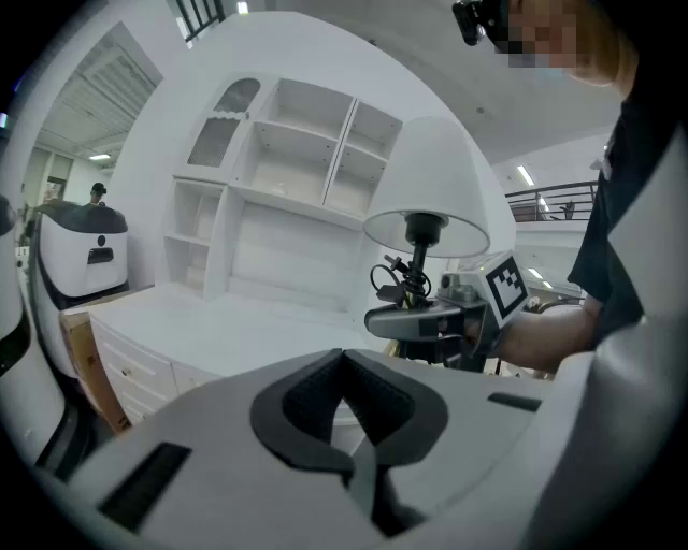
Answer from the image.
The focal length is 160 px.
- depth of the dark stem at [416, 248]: 199 mm
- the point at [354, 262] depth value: 948 mm
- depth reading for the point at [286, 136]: 599 mm
